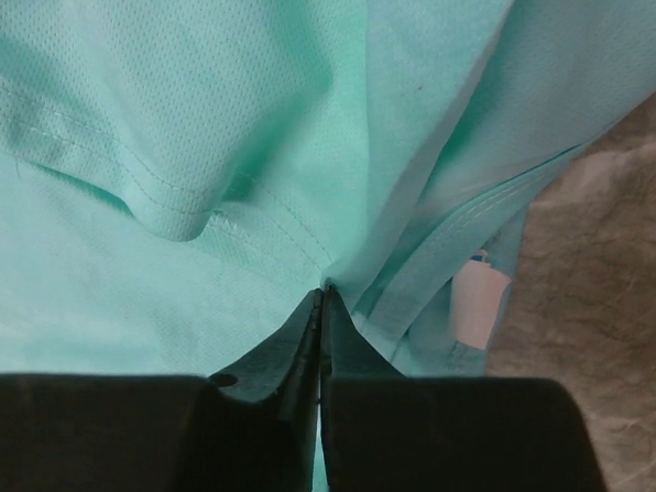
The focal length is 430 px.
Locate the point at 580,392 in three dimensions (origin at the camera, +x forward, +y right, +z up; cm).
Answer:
(16.3, 9.7, -5.6)

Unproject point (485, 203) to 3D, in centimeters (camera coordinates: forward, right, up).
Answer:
(12.1, 4.4, 1.2)

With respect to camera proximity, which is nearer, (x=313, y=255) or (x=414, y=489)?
(x=414, y=489)

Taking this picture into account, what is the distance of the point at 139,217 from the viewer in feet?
0.443

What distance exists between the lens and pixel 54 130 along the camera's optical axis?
130mm

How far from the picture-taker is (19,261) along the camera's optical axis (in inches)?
7.30

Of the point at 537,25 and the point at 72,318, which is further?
the point at 72,318

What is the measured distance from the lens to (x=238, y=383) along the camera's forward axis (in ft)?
0.237

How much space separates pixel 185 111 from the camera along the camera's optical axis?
11.7cm

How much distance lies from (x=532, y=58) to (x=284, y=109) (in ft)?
0.214

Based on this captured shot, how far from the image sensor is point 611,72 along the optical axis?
0.315 feet

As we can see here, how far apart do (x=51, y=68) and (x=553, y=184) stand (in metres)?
0.153

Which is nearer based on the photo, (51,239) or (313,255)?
(313,255)

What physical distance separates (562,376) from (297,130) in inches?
5.25

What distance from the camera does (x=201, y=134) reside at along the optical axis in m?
0.119

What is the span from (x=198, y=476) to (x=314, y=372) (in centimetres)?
4.8

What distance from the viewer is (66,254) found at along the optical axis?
7.05 inches
